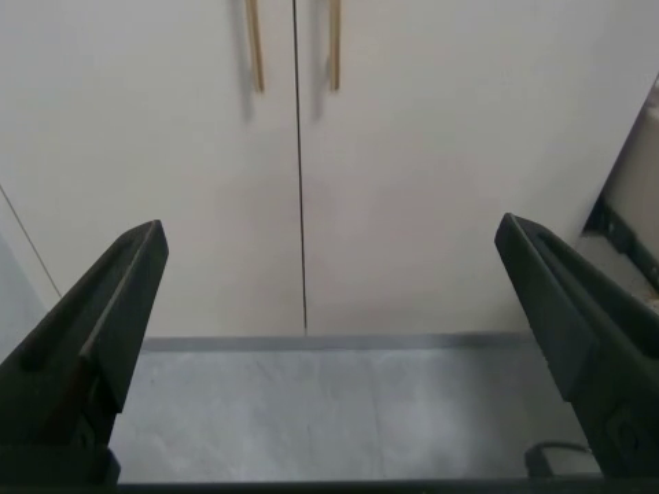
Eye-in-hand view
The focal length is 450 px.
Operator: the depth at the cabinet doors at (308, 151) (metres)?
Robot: 0.563 metres
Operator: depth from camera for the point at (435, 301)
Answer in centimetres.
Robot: 75.3 centimetres
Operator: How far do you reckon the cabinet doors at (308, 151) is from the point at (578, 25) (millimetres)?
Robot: 323 millimetres
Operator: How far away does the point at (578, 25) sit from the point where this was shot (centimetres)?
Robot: 48.5 centimetres
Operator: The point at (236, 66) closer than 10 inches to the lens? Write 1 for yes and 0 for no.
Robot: 0
